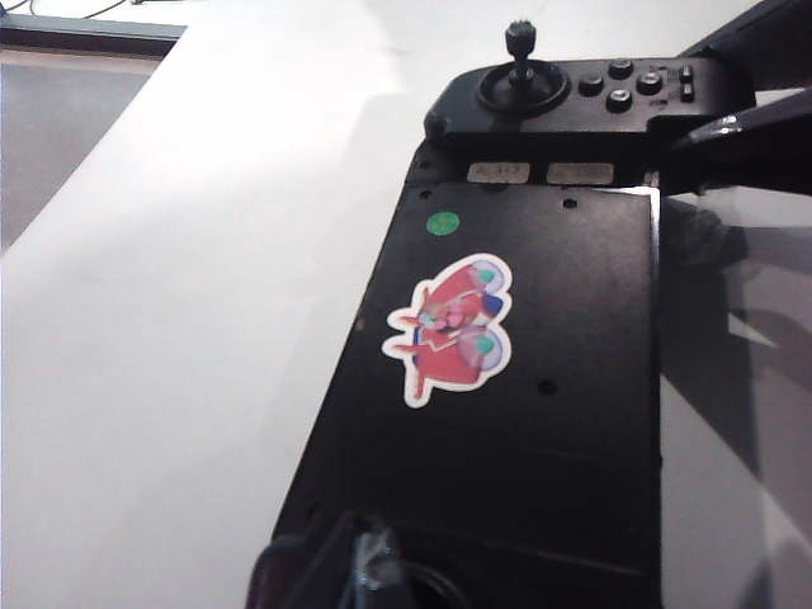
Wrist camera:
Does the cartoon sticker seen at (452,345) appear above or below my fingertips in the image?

above

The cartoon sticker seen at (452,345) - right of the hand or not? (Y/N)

Y

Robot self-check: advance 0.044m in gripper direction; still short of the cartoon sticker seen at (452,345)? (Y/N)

Y

